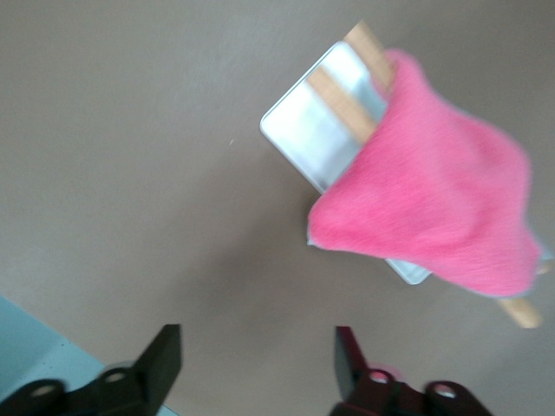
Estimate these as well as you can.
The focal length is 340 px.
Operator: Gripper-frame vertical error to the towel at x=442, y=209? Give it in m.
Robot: 0.060 up
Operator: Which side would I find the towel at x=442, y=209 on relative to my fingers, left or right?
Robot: right
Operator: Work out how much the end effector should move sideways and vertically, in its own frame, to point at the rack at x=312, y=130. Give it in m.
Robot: 0.040 right, 0.124 up
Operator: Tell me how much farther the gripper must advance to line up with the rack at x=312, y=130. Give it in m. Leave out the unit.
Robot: 0.159
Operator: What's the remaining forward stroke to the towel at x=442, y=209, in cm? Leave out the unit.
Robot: 4.8
